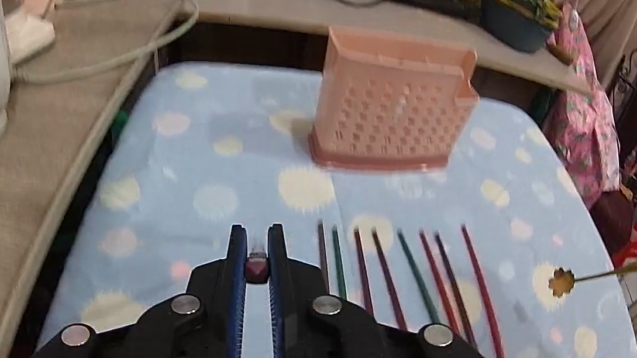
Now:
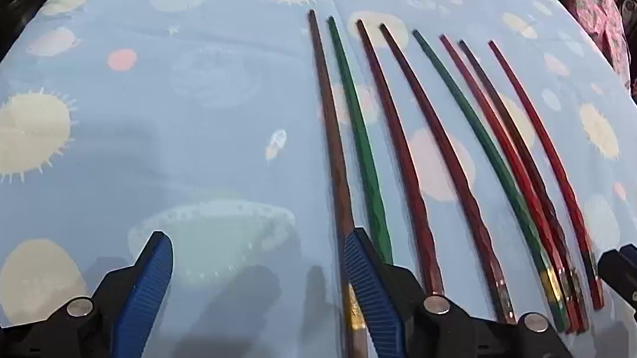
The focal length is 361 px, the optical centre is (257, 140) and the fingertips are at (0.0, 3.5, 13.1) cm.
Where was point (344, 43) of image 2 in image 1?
[343, 254]
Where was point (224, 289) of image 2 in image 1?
out of view
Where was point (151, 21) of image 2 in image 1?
[197, 229]
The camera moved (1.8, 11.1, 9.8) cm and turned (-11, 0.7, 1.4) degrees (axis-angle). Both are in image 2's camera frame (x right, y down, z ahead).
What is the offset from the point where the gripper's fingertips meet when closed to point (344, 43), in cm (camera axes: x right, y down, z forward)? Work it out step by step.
Same point in image 1: (343, 254)
Lens distortion: too large to triangulate
Depth ≈ 24.5 cm
Right of the camera ≈ 6.3 cm
Down from the camera ≈ -6.9 cm
Offset = (right, down, depth) − fingertips = (6.3, -6.9, 24.5) − (0.0, 3.5, 13.1) = (6.3, -10.4, 11.4) cm
Between the fingers? no
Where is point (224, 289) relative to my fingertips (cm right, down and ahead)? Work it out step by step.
Same point in image 1: out of view, so can't triangulate
Depth ≈ 14.2 cm
Right of the camera ≈ -1.4 cm
Down from the camera ≈ 6.3 cm
Offset = (right, down, depth) − fingertips = (-1.4, 6.3, 14.2) − (0.0, 3.5, 13.1) = (-1.4, 2.8, 1.1) cm
Between the fingers? no
